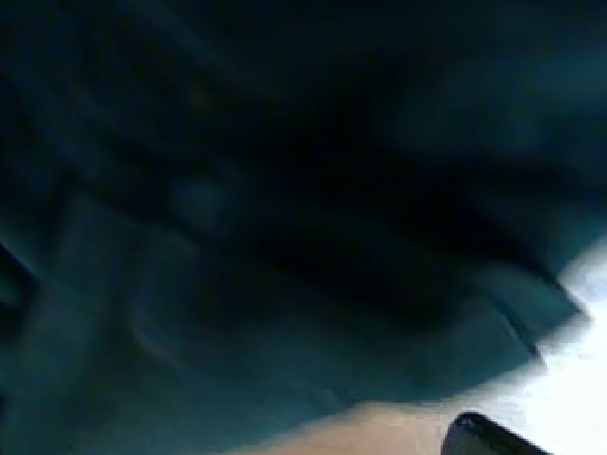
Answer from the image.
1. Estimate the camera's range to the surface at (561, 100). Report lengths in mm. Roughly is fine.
Approx. 117 mm
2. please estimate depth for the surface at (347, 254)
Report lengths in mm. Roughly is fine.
Approx. 133 mm
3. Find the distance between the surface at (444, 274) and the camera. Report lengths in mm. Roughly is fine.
Approx. 130 mm
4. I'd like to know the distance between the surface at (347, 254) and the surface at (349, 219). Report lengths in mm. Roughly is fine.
Approx. 8 mm
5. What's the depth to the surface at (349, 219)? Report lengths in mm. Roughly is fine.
Approx. 131 mm
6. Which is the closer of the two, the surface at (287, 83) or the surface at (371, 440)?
The surface at (287, 83)
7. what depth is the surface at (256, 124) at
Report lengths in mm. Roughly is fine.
Approx. 130 mm
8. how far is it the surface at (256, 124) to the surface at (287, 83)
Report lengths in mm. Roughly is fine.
Approx. 12 mm
